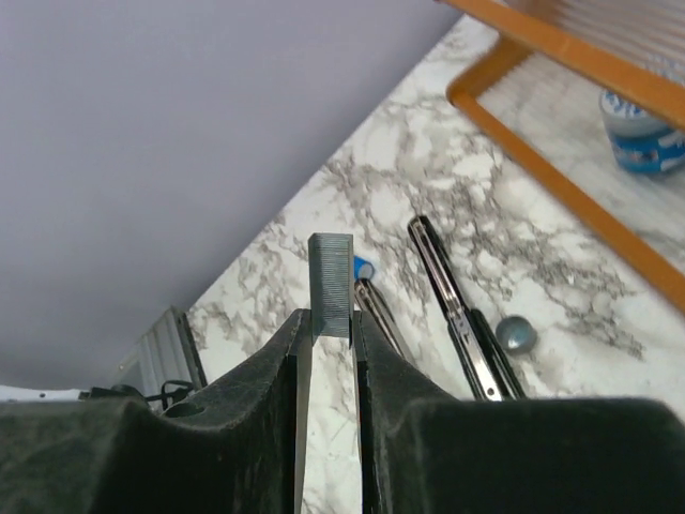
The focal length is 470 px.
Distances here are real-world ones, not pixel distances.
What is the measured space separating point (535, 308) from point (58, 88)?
0.636m

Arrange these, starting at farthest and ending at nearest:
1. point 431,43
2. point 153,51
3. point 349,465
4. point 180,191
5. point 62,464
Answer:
point 431,43 > point 180,191 > point 153,51 > point 349,465 > point 62,464

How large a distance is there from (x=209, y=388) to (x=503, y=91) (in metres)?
0.613

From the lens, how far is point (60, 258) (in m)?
0.706

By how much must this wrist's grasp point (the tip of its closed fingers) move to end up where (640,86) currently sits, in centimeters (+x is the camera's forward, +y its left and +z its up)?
(13.3, -18.7, 12.6)

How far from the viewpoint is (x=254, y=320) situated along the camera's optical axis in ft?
2.170

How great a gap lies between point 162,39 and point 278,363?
2.172 feet

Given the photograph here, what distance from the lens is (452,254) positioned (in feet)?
1.674

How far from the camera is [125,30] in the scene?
0.608 metres

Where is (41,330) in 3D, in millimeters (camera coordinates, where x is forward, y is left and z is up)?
(745, 482, -117)

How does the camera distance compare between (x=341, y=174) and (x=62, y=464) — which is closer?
(x=62, y=464)

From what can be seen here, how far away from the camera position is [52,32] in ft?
1.894

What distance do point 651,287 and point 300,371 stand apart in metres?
0.367

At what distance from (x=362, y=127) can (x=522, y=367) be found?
0.489 metres

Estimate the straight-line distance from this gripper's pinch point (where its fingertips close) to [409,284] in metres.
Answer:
0.384

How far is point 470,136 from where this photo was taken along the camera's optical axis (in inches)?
23.22

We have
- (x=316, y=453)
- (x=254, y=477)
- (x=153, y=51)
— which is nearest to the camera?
(x=254, y=477)

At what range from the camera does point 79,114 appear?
63.0 cm

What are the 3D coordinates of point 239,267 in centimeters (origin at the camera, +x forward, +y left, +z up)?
(76.5, 16.9, -1.7)

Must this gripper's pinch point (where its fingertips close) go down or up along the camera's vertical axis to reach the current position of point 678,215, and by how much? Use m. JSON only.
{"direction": "up", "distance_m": 0.054}

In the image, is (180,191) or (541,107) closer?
(541,107)

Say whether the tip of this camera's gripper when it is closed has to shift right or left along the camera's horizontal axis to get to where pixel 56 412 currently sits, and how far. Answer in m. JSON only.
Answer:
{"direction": "left", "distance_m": 0.019}

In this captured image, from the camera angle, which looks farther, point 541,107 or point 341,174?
point 341,174

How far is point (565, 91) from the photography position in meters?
0.532

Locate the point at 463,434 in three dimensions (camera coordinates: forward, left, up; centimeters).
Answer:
(3.2, -0.8, -1.2)

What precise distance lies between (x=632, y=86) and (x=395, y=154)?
1.301ft

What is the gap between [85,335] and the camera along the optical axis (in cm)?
78.1
